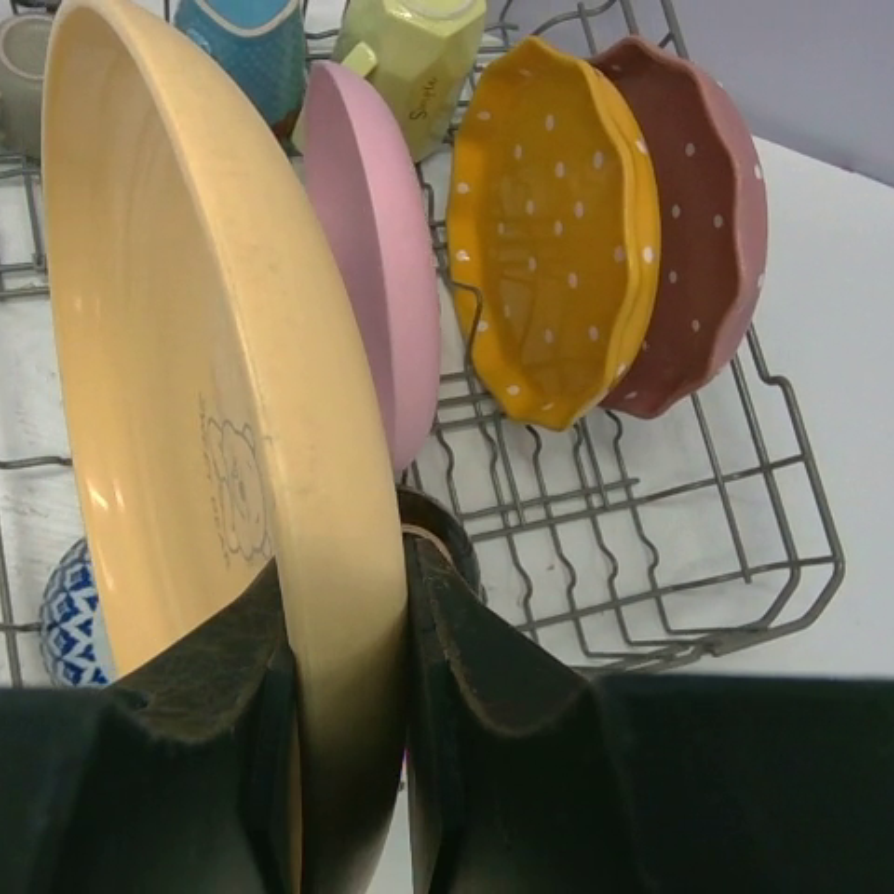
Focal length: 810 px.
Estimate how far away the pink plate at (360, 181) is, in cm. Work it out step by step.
Actual size ≈ 15.4 cm
Opposite edges: (323, 62), (433, 416)
Apparent size = √((433 - 323)² + (416 - 62)²) = 371 px
Depth = focal length · actual size / apparent size = 810 · 15.4 / 371 = 33.6 cm
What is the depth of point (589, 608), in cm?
48.9
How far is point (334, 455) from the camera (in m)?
0.100
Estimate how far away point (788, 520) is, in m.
0.490
